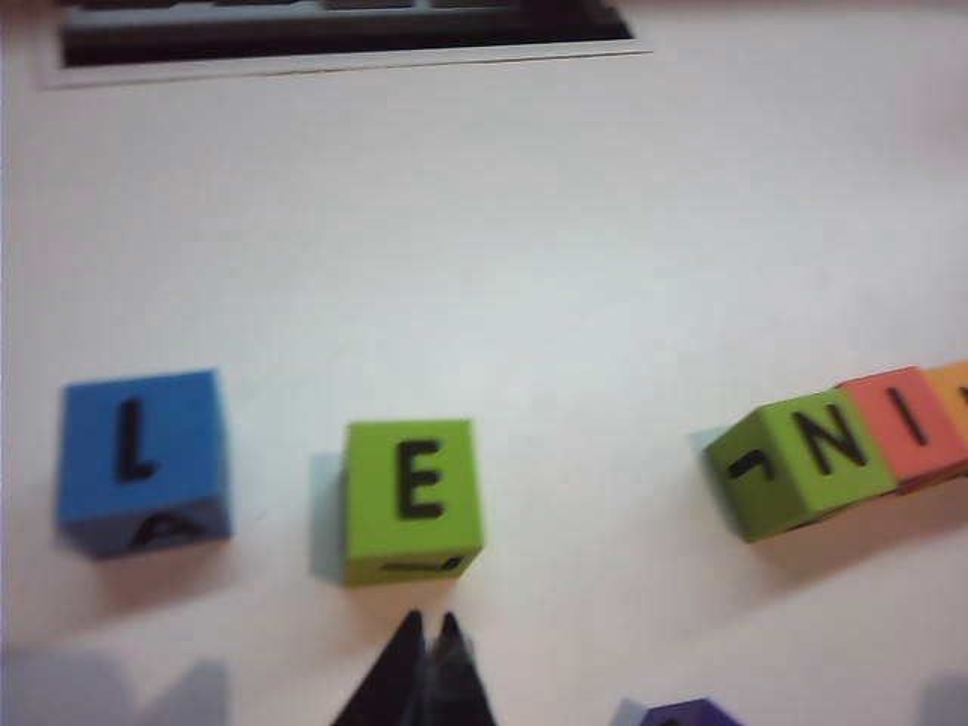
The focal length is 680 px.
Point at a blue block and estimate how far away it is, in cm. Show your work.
Pixel: (142, 439)
Endpoints: (130, 380), (148, 550)
Span in pixels = sqrt((148 - 130)**2 + (550 - 380)**2) = 171 px
Actual span ~ 6.7 cm
Depth = focal length * actual span / span in pixels = 680 * 6.7 / 171 = 26.6 cm
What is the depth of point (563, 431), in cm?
34.3
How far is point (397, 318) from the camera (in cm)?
35.3
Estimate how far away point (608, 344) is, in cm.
37.5
